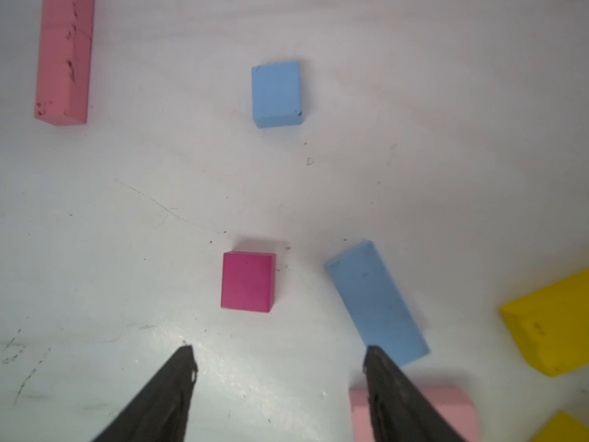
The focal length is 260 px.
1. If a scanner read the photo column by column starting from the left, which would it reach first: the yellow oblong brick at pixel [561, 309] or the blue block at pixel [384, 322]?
the blue block
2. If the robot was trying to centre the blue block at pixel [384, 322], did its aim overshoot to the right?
no
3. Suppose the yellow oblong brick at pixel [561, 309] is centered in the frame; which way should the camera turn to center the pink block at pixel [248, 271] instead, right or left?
left
